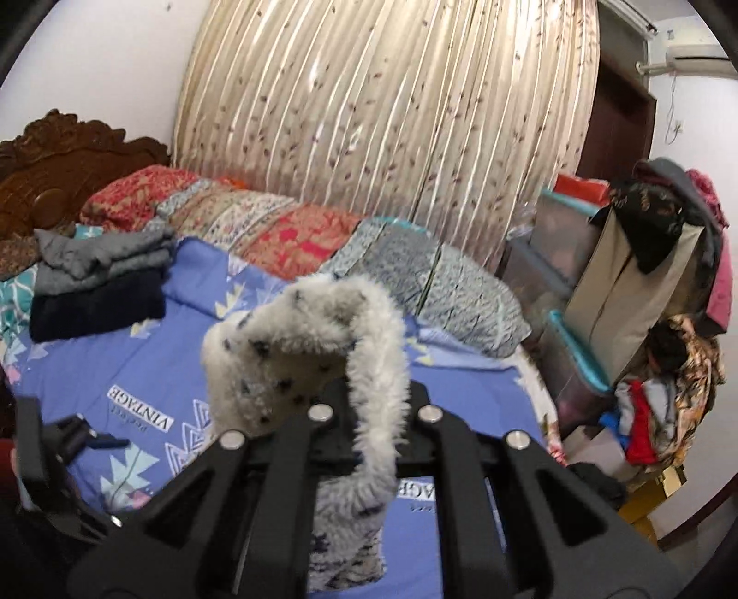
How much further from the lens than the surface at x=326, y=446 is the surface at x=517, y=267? ~1.169 meters
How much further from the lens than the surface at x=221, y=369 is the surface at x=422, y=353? ~0.611 meters
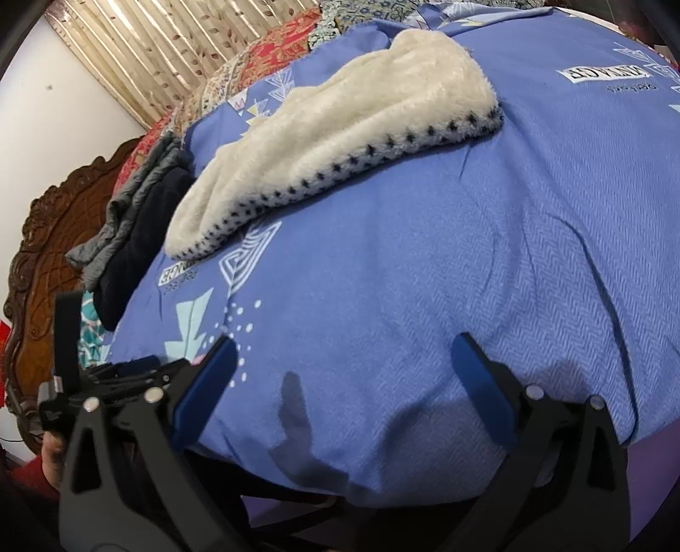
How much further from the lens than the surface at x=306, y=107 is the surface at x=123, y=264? ~0.270 meters
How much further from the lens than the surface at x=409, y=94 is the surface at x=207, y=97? ~0.448 meters
